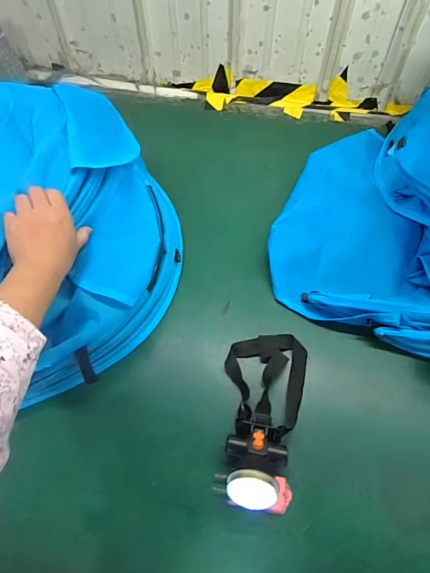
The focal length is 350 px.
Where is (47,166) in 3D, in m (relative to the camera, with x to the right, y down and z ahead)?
(-0.242, -0.173, 0.497)

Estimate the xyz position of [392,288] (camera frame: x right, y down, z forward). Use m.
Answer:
(0.278, 0.004, 0.545)

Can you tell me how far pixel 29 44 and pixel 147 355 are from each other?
910 mm

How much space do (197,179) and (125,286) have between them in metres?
0.320

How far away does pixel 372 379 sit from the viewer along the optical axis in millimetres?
484

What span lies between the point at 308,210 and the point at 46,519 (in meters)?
0.583

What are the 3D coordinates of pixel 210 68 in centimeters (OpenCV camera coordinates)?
(-1.0, -52.2, 83.1)

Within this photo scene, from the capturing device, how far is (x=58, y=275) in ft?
1.352

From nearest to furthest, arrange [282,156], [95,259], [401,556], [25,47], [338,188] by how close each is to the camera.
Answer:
[401,556]
[95,259]
[338,188]
[282,156]
[25,47]

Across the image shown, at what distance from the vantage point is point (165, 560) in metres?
0.382

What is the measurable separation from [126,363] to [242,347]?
0.172m

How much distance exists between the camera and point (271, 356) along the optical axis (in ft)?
1.618

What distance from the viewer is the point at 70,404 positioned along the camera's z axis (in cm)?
47.0

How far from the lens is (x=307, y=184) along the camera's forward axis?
2.170ft

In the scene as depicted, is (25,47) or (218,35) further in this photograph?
(25,47)

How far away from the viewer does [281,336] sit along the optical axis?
516 millimetres

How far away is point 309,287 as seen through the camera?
22.26 inches

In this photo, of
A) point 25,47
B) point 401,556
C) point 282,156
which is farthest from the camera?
point 25,47

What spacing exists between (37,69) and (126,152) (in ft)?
1.927

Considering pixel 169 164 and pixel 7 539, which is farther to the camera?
pixel 169 164

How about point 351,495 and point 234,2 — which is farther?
point 234,2

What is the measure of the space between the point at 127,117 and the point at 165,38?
7.80 inches

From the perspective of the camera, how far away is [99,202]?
0.520m
